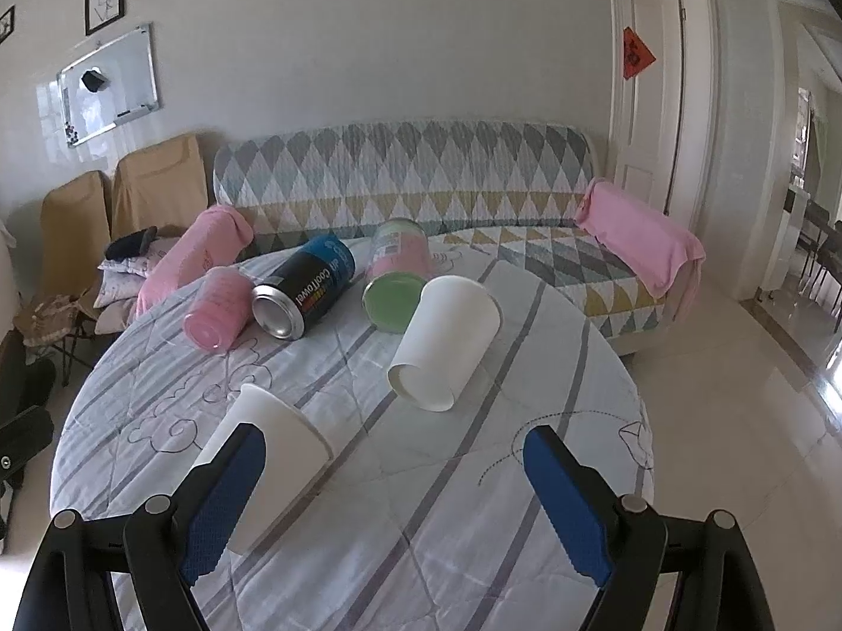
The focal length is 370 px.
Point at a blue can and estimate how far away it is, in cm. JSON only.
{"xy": [303, 288], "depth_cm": 32.5}
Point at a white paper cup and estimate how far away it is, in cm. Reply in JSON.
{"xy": [456, 323], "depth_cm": 25.5}
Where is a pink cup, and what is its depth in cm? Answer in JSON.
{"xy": [221, 309], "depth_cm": 31.2}
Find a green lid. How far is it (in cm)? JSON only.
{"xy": [393, 296], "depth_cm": 31.8}
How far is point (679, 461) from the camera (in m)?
0.910
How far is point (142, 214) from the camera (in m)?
1.270
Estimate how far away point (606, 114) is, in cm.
131.9
